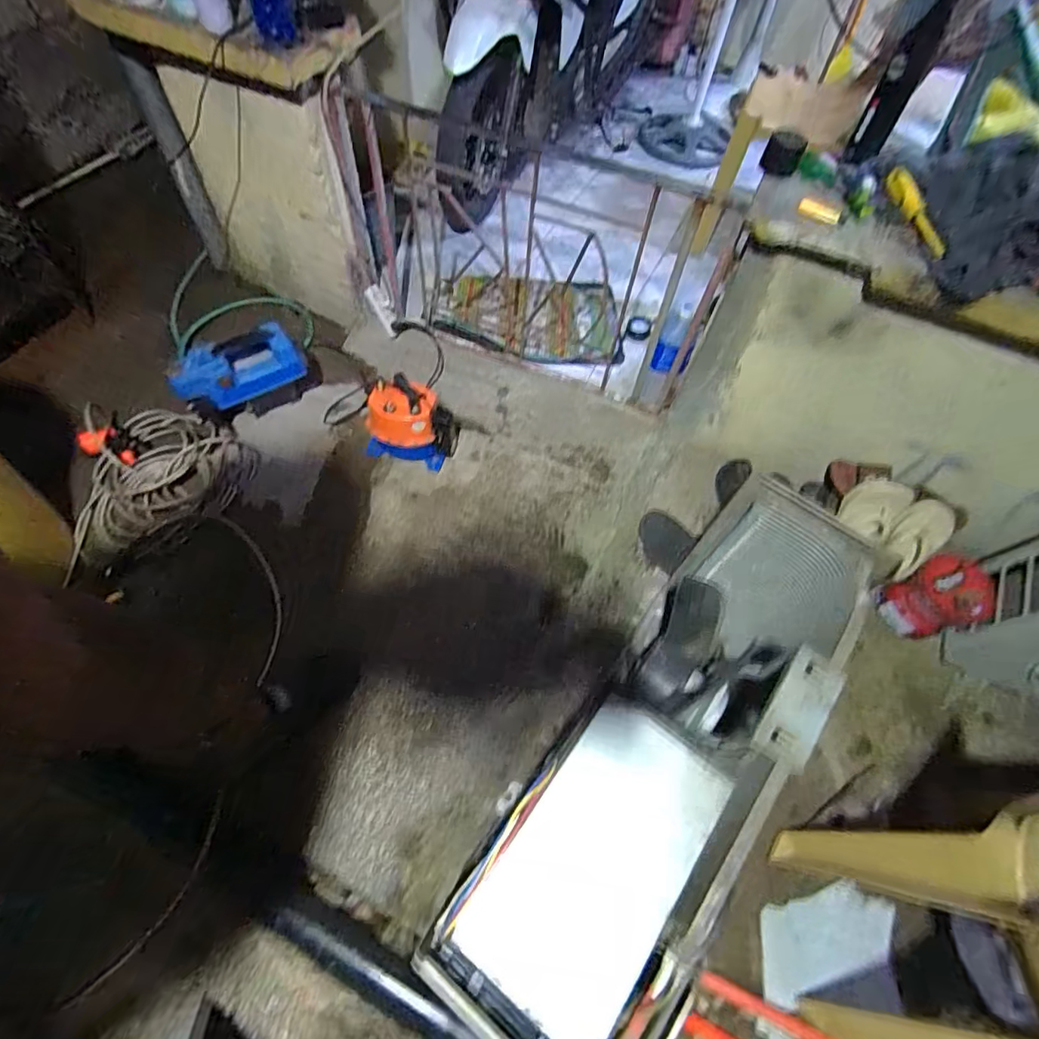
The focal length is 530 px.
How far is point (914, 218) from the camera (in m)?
0.85
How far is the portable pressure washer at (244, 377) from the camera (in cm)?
140.3
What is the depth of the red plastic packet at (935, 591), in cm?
115.5
